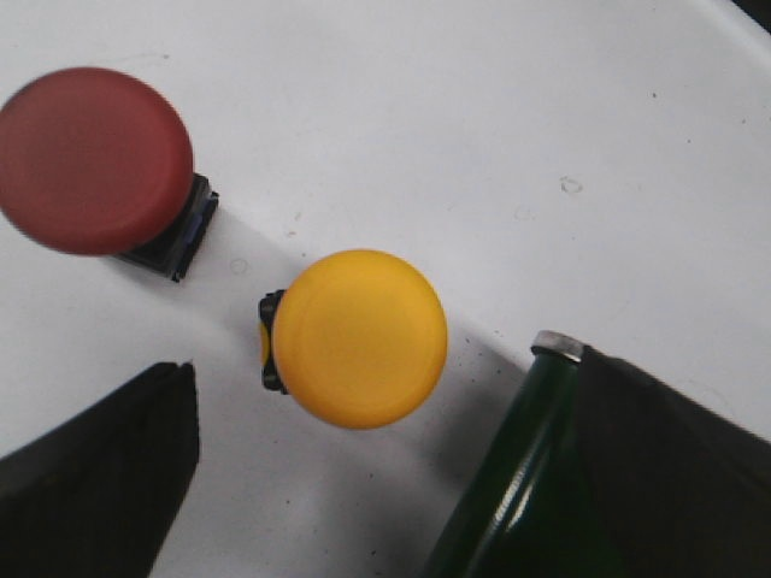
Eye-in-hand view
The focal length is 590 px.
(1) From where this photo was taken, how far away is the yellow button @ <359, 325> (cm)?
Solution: roughly 12.7 cm
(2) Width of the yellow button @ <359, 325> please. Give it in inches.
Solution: roughly 1.5 in
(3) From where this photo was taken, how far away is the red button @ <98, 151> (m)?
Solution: roughly 0.119 m
